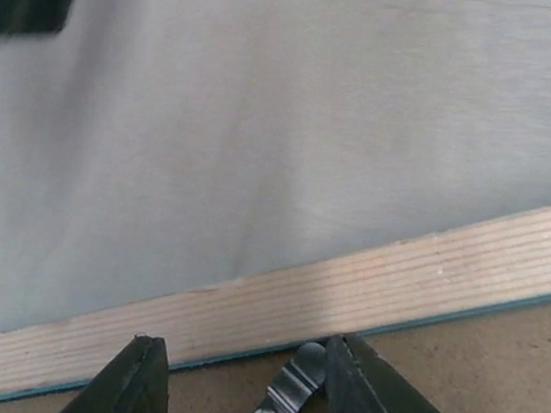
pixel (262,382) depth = 109 mm
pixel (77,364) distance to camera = 111 mm
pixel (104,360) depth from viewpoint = 107 mm
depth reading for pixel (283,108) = 132 mm
